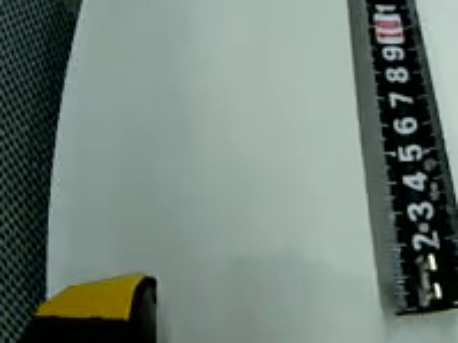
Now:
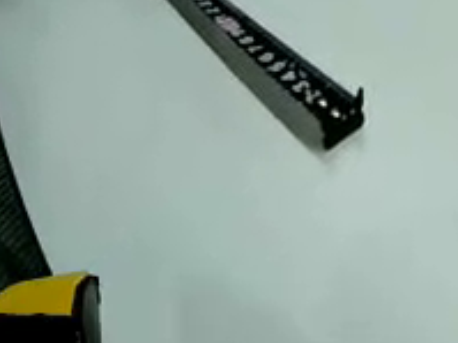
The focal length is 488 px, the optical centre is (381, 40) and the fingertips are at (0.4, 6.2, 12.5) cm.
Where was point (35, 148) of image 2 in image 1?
[106, 39]
